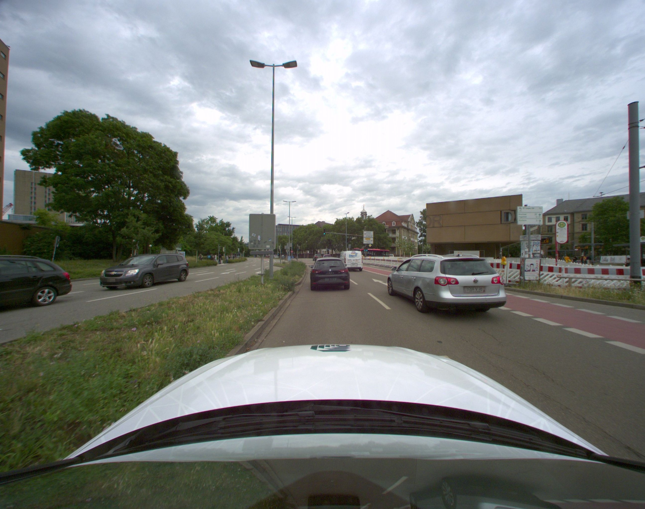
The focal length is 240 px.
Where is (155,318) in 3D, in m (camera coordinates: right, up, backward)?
(-3.47, -1.32, -4.88)

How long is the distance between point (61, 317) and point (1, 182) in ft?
212

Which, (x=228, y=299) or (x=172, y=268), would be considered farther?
(x=172, y=268)

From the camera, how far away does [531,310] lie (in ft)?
20.3

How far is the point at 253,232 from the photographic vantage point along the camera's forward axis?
11.1 m

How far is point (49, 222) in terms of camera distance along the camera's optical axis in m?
53.9

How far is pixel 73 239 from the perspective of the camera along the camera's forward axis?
115 ft

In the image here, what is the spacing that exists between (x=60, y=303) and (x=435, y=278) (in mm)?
10992

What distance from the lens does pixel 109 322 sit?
179 inches

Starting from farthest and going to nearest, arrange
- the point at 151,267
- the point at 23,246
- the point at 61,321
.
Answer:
the point at 23,246, the point at 151,267, the point at 61,321

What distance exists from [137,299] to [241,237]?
59076 millimetres

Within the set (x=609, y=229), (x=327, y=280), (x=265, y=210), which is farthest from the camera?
(x=609, y=229)

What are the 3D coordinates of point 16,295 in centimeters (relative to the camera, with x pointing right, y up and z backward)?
(-831, -112, -645)

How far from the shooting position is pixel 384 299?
784cm

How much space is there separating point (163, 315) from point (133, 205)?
31672mm

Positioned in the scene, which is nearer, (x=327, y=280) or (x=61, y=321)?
(x=61, y=321)

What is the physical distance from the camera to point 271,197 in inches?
528

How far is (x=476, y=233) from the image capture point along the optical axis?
26128 mm

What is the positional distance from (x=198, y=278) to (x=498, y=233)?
92.4 ft

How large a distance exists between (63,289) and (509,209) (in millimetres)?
32406

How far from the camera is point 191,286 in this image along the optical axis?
1136 centimetres

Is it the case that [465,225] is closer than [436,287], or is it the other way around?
[436,287]

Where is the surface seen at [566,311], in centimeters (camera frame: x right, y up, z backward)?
(599, -143, -602)
